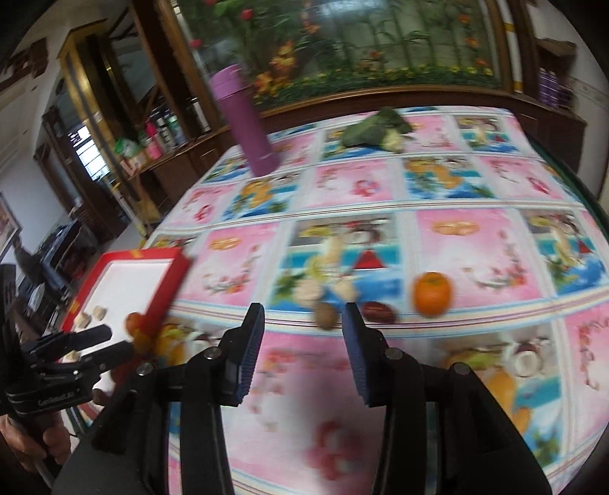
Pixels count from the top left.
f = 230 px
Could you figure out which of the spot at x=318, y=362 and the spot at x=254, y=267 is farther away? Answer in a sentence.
I think the spot at x=254, y=267.

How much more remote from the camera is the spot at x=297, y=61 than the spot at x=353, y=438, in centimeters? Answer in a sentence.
The spot at x=297, y=61 is 83.1 cm farther back.

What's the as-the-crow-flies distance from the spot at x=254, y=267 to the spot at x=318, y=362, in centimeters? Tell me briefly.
Approximately 13.6 cm.

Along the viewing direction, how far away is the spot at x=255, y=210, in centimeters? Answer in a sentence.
The spot at x=255, y=210 sits about 35.2 cm away.

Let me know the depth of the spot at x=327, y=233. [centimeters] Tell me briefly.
26.5 cm or so.

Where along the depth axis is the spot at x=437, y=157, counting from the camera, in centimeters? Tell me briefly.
Looks like 31.8 cm.

